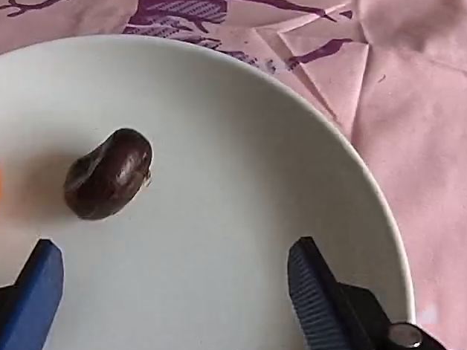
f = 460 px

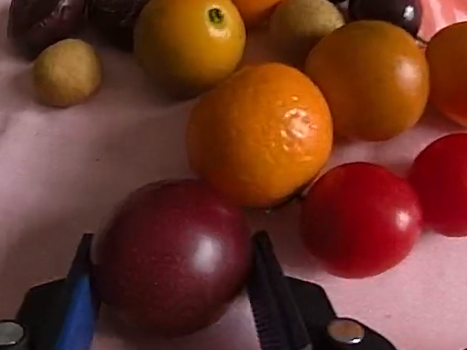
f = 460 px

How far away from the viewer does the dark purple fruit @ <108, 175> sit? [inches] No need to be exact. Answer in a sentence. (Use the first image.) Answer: In camera coordinates, the dark purple fruit @ <108, 175> has a depth of 7 inches.
